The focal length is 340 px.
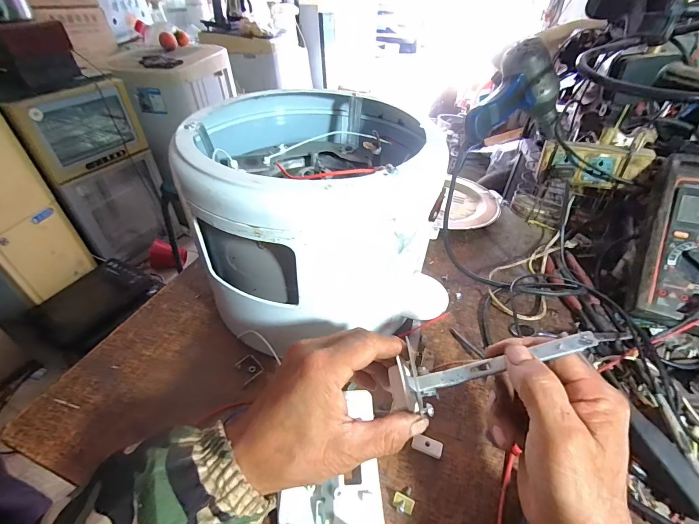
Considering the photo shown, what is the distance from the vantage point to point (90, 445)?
0.292 m

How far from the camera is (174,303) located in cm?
41.2

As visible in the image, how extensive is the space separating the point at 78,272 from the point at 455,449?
57.62 inches

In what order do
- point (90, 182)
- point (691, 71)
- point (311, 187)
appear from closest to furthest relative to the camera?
point (311, 187)
point (691, 71)
point (90, 182)

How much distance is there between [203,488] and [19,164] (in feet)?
4.024

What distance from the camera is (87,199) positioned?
1.361 metres

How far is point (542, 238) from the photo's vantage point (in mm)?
538

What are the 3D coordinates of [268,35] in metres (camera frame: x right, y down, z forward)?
(-0.456, -1.271, 1.890)

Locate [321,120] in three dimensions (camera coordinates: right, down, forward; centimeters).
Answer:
(-3.7, -18.5, 43.8)

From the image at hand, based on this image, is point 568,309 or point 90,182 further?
point 90,182

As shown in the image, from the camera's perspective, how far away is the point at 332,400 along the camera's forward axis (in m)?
0.218

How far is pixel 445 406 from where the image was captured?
330mm

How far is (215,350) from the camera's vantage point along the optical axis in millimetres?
358

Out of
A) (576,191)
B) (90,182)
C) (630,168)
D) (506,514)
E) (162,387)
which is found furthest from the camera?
(90,182)

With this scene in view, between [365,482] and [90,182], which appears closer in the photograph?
[365,482]

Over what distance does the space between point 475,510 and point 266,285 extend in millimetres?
254

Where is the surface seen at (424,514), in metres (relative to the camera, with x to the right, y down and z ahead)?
(0.059, 0.199, 0.265)

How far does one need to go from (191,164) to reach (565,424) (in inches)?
11.72

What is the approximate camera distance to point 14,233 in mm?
1008

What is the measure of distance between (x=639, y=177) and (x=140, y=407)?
0.655 metres

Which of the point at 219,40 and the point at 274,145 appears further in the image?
the point at 219,40

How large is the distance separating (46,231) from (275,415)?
1.321 metres

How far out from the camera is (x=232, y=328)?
368 mm
